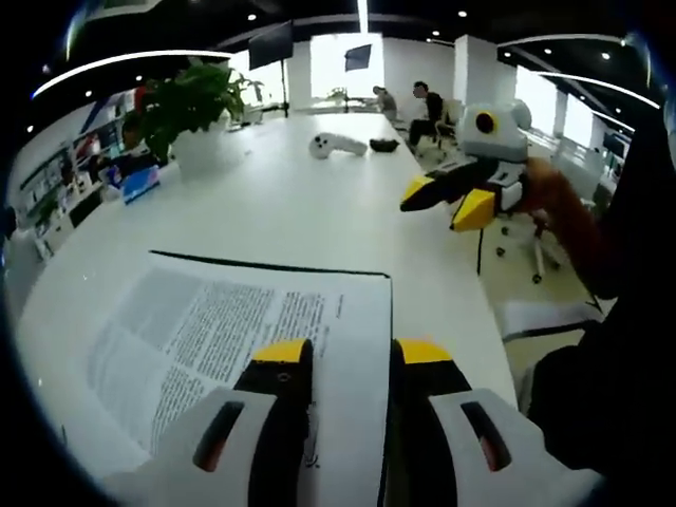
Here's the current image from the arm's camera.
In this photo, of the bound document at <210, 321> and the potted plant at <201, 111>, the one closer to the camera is the bound document.
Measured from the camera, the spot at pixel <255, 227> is 25.9 centimetres away.
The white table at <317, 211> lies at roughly 28.4 centimetres from the camera.
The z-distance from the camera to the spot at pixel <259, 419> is 4.5 centimetres.
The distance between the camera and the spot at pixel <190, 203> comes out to 33.8 centimetres.
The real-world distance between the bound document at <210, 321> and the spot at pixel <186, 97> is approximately 49.5 centimetres.
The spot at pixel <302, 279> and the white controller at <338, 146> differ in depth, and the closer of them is the spot at pixel <302, 279>.
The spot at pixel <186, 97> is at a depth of 31.2 centimetres.
